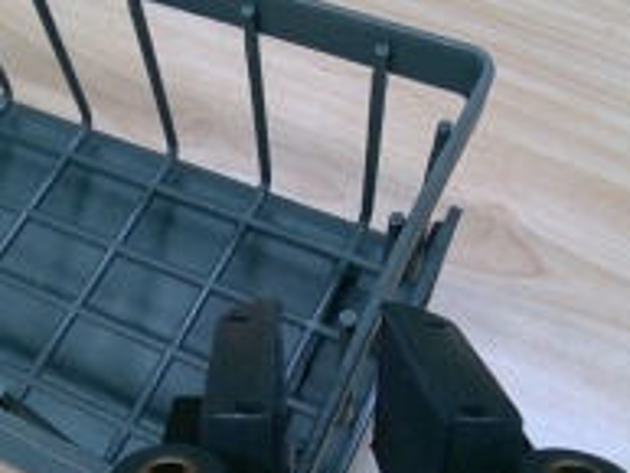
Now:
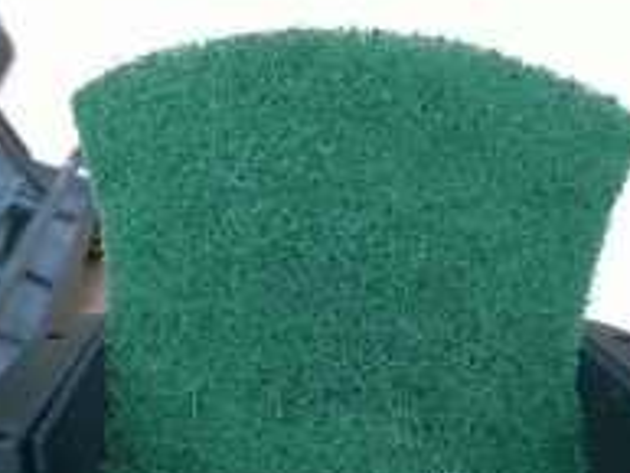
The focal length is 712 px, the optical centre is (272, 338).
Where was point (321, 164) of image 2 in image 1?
out of view
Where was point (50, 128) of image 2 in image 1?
out of view
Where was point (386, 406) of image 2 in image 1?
out of view
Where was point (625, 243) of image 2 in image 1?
out of view
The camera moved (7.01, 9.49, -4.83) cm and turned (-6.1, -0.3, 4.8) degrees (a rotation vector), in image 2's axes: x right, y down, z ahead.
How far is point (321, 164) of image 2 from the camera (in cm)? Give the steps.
Same point in image 1: out of view, so can't triangulate
Depth by eye ≈ 7.6 cm
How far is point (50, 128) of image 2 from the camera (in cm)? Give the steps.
Same point in image 1: out of view, so can't triangulate
Depth by eye ≈ 24.8 cm
